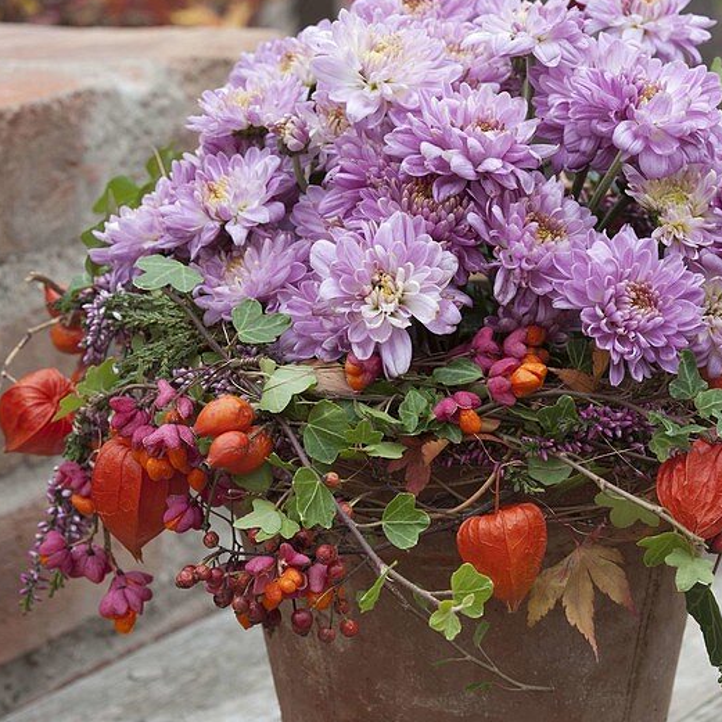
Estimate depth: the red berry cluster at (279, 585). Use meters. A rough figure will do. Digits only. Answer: 1.10
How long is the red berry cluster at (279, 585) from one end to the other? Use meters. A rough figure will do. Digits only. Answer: 0.07
